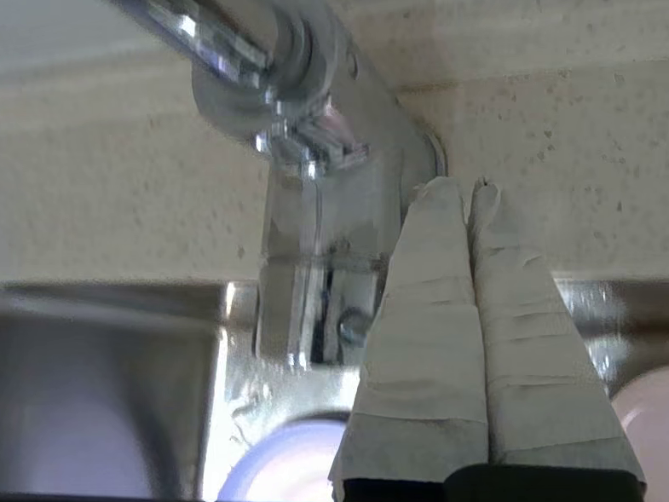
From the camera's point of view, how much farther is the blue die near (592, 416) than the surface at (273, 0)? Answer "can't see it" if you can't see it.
can't see it
The surface at (331, 396) is how far from the camera?
46.8cm
camera to the surface at (100, 43) distance pls
27.6cm
